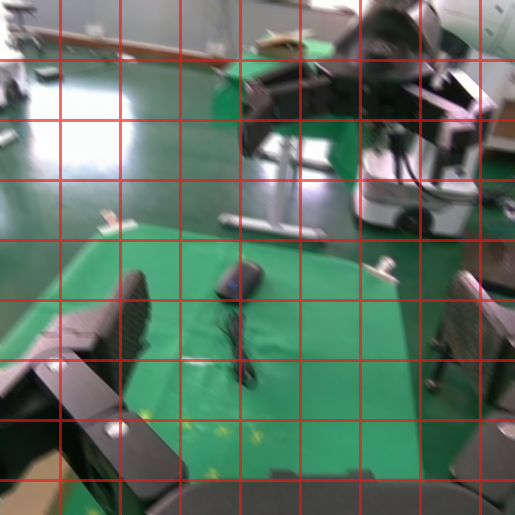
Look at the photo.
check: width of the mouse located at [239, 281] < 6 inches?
Yes.

